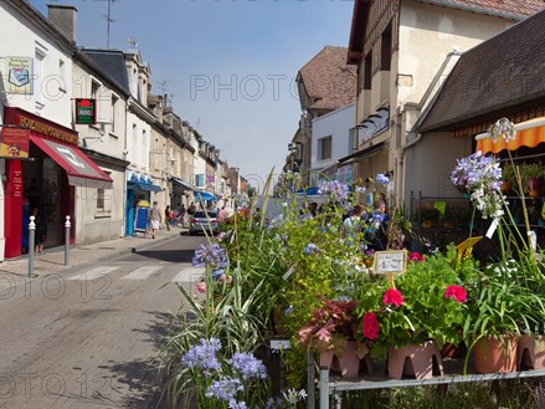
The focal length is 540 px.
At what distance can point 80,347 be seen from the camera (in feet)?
21.0

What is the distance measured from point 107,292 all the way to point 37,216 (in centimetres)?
783

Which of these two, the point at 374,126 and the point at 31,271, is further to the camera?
the point at 374,126

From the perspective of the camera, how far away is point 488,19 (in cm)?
1403

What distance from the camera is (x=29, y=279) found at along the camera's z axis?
37.0ft

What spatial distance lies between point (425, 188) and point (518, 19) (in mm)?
5317

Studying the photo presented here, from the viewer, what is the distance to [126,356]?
6017mm

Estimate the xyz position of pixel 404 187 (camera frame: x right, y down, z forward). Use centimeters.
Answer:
(326, -43, 1310)

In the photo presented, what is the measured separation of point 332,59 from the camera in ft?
128

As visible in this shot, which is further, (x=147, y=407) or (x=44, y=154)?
(x=44, y=154)

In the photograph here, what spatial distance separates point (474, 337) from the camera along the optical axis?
8.41ft

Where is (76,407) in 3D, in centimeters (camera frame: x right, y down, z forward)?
(-163, 169, 455)

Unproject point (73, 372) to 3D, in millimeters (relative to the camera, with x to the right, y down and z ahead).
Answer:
(-1975, 1676, 5463)

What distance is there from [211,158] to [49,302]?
63173 mm

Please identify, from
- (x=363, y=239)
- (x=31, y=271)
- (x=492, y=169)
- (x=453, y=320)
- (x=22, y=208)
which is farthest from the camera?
(x=22, y=208)

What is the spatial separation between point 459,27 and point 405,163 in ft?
13.0

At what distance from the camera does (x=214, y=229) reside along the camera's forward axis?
17.9 feet

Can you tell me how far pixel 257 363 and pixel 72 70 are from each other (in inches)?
689

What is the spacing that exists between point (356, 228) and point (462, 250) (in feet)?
2.62

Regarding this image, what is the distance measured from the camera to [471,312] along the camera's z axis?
2.64 metres

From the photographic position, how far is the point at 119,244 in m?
21.1

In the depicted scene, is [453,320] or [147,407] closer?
[453,320]

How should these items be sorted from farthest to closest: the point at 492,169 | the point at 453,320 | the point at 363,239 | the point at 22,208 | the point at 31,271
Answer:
the point at 22,208 → the point at 31,271 → the point at 363,239 → the point at 492,169 → the point at 453,320
